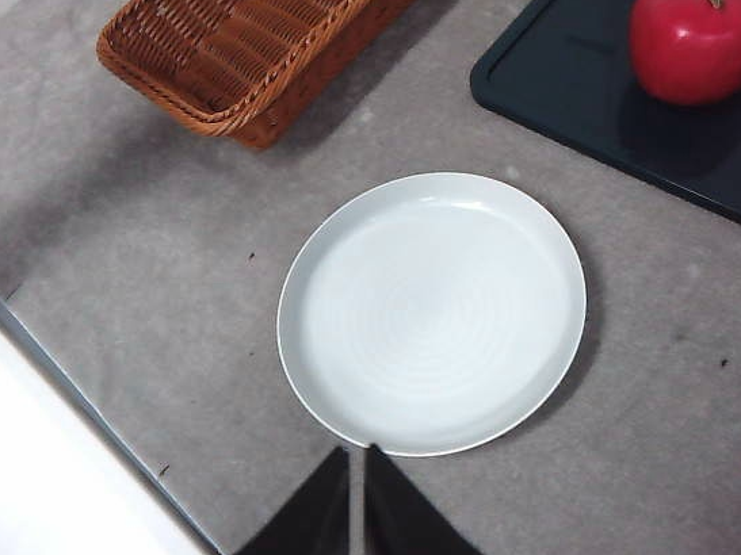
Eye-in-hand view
(1) Ignore everything else; how wide is the plate? Report lengths in mm. No need to be exact.
Solution: 183
(2) Quick one: depth of the basket? Report lengths in mm. No need to be exact.
Solution: 519
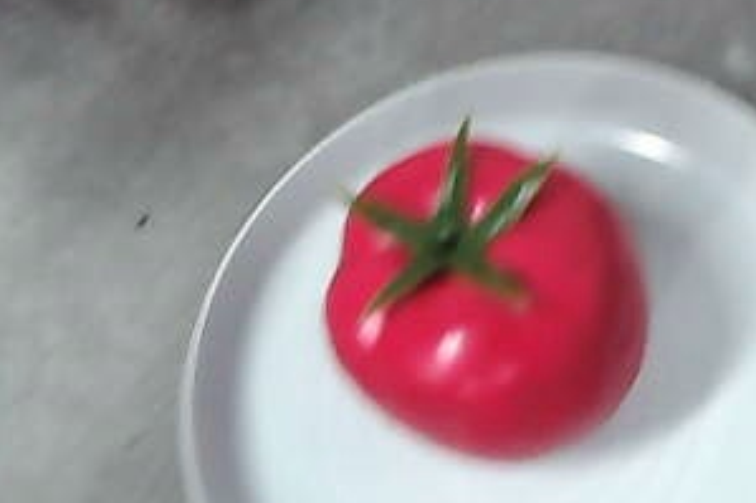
(3) Ignore everything else; how wide is the tomato? Report lengths in mm. No need to be exact.
Solution: 78
(4) Quick one: depth of the tomato? Report lengths in mm. No need to be exact.
Solution: 260
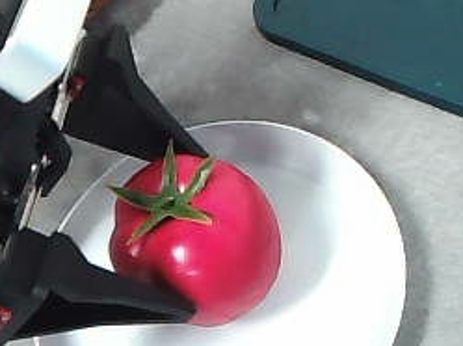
(5) Quick one: depth of the tomato? Report lengths in mm. No need to be exact.
Solution: 359
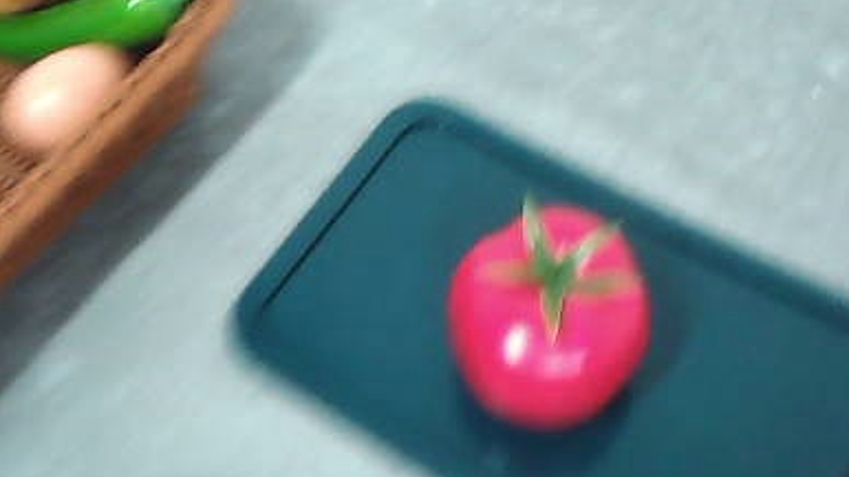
(6) Quick one: depth of the tomato? Report lengths in mm. No need to be exact.
Solution: 357
